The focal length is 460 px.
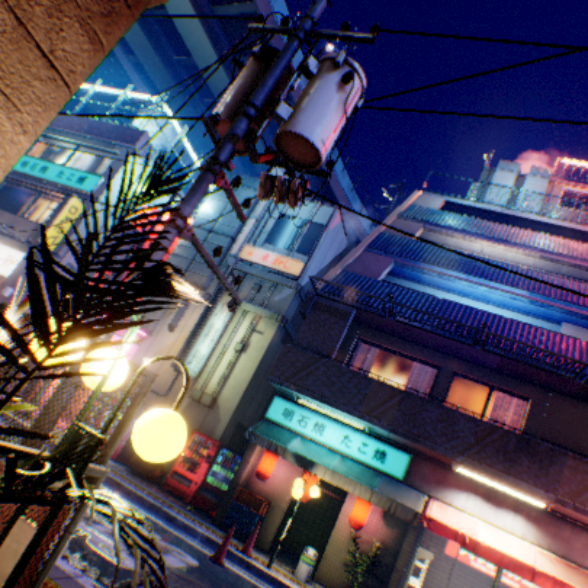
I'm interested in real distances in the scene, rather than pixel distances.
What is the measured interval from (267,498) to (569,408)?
29.2 ft

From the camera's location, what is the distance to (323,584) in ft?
40.6

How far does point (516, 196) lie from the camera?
74.8 feet

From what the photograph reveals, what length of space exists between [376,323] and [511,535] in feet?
21.6

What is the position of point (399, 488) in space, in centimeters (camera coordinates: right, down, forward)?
(283, 520, 1216)

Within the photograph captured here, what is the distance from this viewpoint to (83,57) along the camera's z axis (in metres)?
3.26

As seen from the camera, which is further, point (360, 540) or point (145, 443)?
point (360, 540)

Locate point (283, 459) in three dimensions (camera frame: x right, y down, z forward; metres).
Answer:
(-0.30, 5.11, 14.10)

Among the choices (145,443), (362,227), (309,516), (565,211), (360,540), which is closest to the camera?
(145,443)

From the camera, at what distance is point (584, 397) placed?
486 inches

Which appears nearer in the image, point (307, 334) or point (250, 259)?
point (307, 334)

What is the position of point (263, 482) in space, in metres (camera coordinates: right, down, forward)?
(-0.92, 5.75, 13.90)

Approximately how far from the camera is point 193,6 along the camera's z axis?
2819cm

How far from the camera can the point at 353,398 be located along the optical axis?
12.7 metres

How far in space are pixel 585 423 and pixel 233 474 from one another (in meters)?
10.3

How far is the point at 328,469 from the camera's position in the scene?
482 inches

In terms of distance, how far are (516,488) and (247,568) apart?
6.70m

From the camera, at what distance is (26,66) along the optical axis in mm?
2944

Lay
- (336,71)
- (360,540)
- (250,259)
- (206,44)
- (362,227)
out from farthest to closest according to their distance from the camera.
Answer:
1. (362,227)
2. (206,44)
3. (250,259)
4. (360,540)
5. (336,71)

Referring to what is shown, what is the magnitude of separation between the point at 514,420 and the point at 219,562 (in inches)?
346

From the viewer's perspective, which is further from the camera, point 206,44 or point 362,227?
point 362,227

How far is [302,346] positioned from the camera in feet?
45.7

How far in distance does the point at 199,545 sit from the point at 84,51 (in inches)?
417
